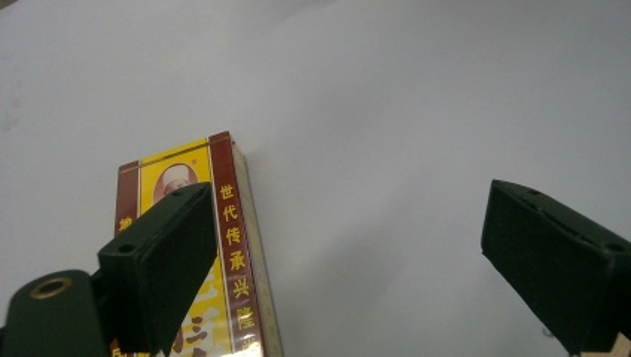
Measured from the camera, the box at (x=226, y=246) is 13 centimetres away.
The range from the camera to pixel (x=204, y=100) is 21 centimetres.
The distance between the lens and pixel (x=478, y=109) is 17 centimetres.
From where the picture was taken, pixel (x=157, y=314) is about 6 centimetres away.
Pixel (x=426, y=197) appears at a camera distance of 15 centimetres.
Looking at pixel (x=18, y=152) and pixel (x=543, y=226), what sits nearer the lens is pixel (x=543, y=226).
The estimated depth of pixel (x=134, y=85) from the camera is 23 centimetres.
